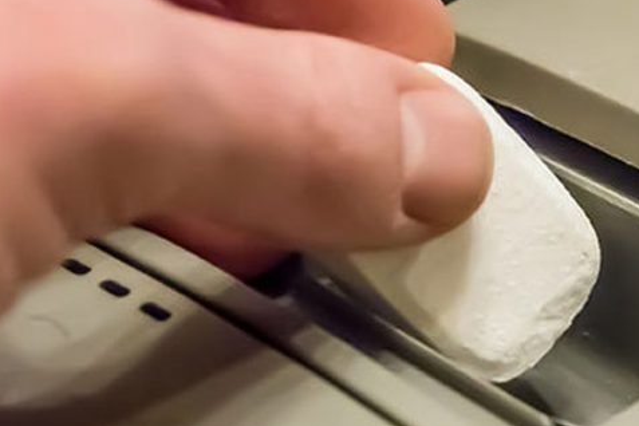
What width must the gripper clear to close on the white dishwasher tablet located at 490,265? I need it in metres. The real width of the white dishwasher tablet located at 490,265 is roughly 0.025 m.
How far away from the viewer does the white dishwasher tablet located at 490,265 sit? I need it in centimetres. The white dishwasher tablet located at 490,265 lies at roughly 35.8 cm from the camera.
